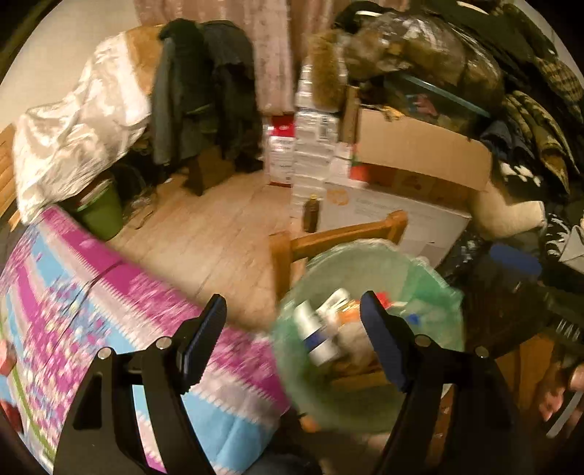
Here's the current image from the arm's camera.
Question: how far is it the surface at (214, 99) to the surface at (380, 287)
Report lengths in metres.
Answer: 1.009

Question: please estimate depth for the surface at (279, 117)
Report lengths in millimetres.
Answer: 1058

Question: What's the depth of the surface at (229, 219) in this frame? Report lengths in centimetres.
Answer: 114.7

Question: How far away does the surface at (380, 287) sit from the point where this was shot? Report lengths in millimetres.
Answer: 347

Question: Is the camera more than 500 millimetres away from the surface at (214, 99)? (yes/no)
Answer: Yes

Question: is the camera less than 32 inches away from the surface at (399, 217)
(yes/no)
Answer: Yes

